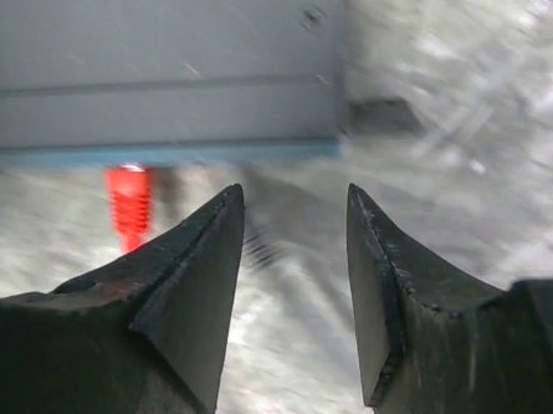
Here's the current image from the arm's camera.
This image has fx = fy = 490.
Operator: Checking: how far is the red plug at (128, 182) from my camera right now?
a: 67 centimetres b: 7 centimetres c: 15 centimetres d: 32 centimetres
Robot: c: 15 centimetres
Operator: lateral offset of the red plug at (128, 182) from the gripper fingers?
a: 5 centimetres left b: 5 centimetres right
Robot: a: 5 centimetres left
